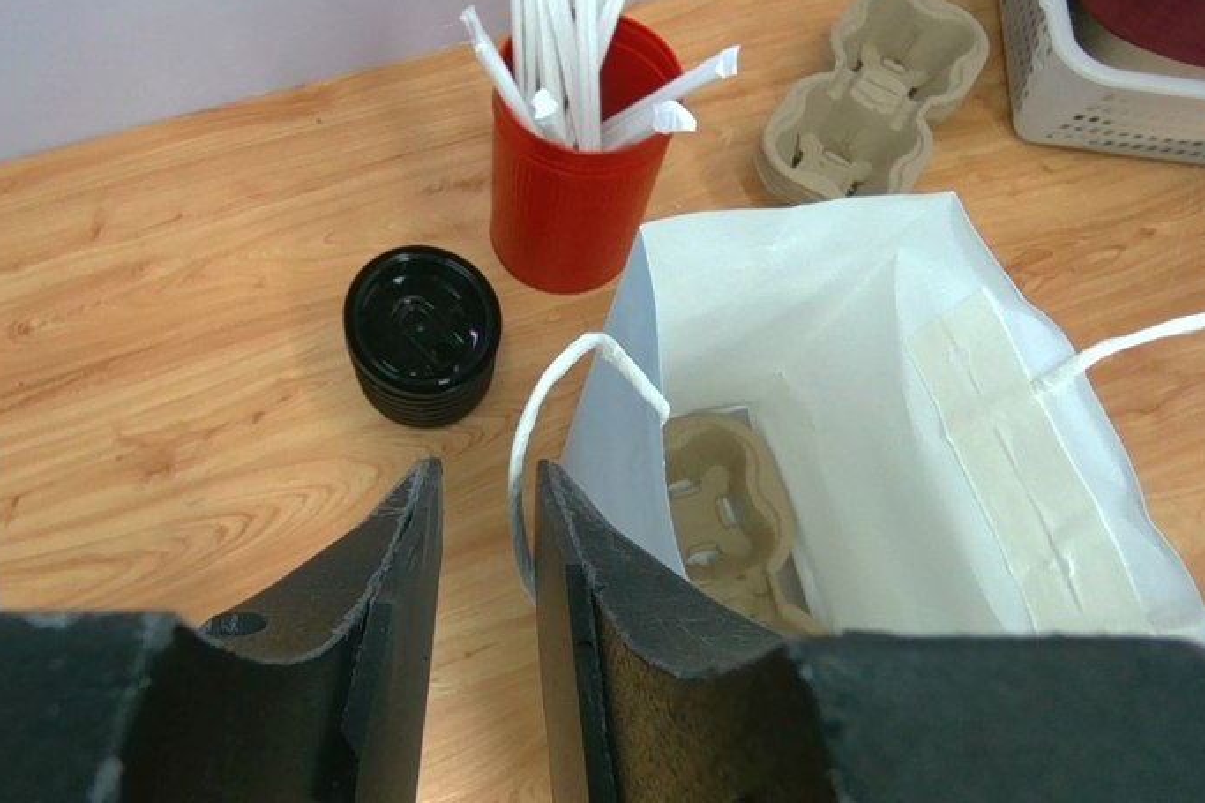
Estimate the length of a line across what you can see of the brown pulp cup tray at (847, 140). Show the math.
Real size ≈ 8.9 cm
Opposite edges: (820, 73), (932, 141)
Apparent size = √((932 − 820)² + (141 − 73)²) = 131 px
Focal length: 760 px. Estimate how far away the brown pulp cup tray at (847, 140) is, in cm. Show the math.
Distance = focal length × real size / apparent size = 760 × 8.9 / 131 = 51.6 cm
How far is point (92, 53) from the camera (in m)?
0.523
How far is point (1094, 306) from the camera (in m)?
0.542
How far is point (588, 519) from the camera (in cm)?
11.0
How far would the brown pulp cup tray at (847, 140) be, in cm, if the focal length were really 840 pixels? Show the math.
Distance = focal length × real size / apparent size = 840 × 8.9 / 131 = 57.1 cm
